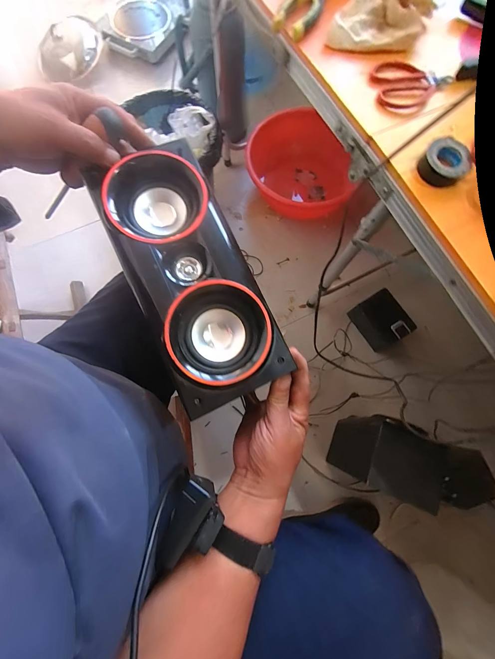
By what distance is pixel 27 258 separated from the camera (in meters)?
0.879

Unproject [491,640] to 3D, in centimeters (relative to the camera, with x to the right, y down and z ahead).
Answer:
(45.8, 58.4, 52.2)

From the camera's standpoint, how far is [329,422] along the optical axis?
0.759 m

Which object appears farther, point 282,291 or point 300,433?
point 282,291

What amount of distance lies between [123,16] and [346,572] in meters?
1.803

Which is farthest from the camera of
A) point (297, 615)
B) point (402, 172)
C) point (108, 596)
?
point (402, 172)

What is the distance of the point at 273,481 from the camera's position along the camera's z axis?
11.10 inches

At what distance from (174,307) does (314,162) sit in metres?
0.932

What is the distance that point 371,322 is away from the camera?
2.615ft

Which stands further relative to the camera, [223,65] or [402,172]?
[223,65]

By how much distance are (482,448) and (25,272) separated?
1337mm

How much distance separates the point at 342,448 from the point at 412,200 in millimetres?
609

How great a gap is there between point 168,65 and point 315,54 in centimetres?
103.0

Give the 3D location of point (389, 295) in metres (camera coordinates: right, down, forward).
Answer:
(0.390, -0.094, 0.763)

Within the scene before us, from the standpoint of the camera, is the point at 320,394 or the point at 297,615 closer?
the point at 297,615

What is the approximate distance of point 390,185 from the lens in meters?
0.345

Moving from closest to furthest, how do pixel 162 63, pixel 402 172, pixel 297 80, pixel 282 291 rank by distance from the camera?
pixel 402 172 → pixel 297 80 → pixel 282 291 → pixel 162 63

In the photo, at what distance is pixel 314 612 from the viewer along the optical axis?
0.274 meters

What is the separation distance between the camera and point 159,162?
28.7 cm

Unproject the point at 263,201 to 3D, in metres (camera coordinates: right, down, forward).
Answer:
(0.053, -0.420, 0.909)

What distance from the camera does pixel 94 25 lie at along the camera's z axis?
41.20 inches

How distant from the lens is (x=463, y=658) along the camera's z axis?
0.514 m

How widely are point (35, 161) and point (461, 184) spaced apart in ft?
1.535
